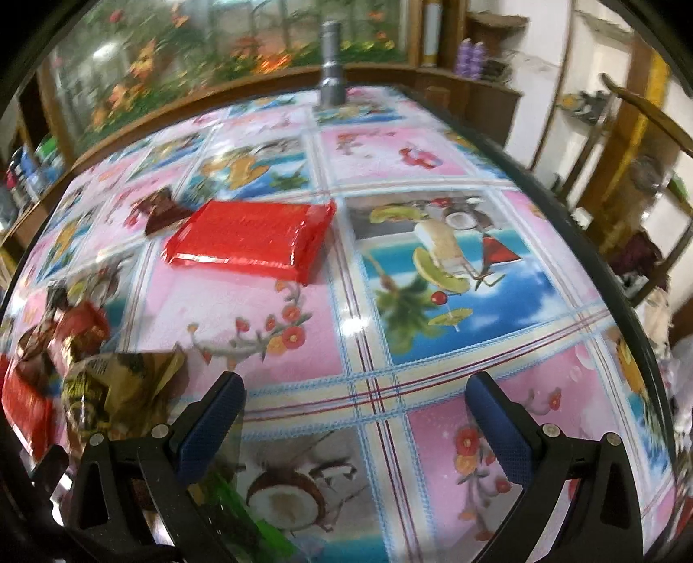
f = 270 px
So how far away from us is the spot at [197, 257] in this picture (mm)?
142 mm
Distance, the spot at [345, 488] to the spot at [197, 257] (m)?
0.148 m
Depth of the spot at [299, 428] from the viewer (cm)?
10.2 cm
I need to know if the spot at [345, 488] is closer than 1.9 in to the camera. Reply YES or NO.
NO
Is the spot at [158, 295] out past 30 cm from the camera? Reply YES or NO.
NO
